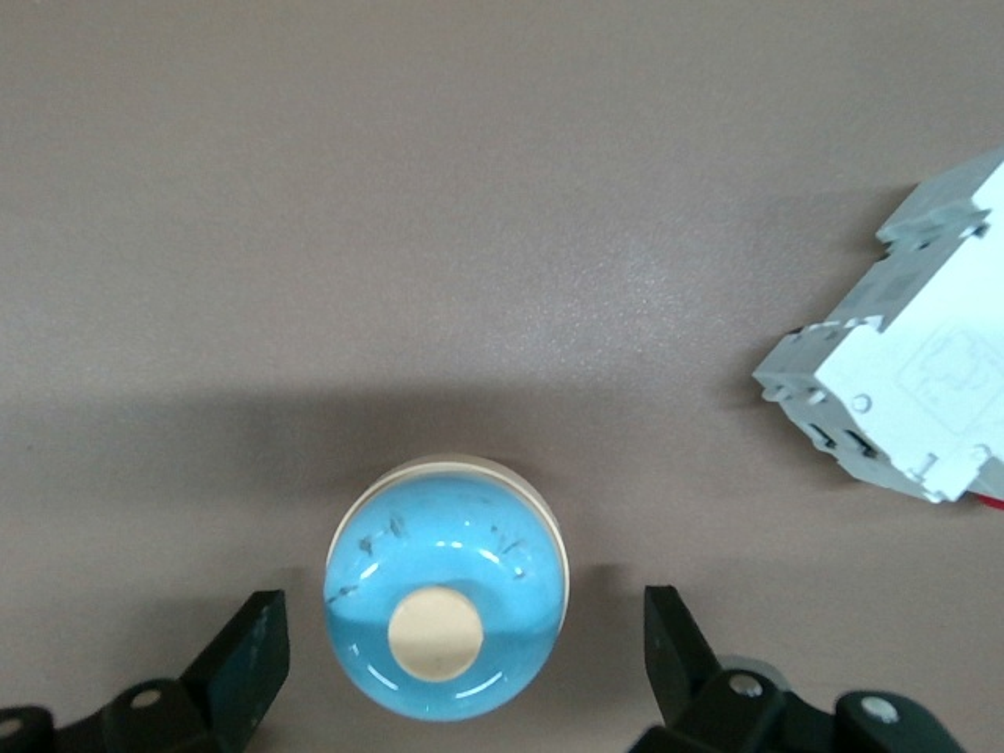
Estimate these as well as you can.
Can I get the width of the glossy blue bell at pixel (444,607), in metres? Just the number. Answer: 0.056
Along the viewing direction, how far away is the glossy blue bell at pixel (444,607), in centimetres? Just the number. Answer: 12.6
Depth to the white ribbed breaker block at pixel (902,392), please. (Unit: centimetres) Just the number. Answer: 13.3
